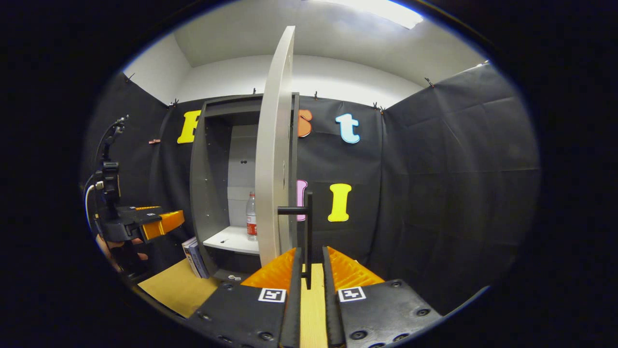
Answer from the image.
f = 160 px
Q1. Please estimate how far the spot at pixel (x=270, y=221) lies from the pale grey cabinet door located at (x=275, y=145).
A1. About 6.7 centimeters.

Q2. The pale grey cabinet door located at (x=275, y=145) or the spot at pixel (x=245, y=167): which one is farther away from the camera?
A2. The spot at pixel (x=245, y=167).

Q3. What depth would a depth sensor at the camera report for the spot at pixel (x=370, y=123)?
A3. About 109.6 centimeters.

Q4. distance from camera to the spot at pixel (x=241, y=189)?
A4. About 55.6 centimeters.

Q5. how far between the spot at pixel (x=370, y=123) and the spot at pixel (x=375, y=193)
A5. About 61.6 centimeters.

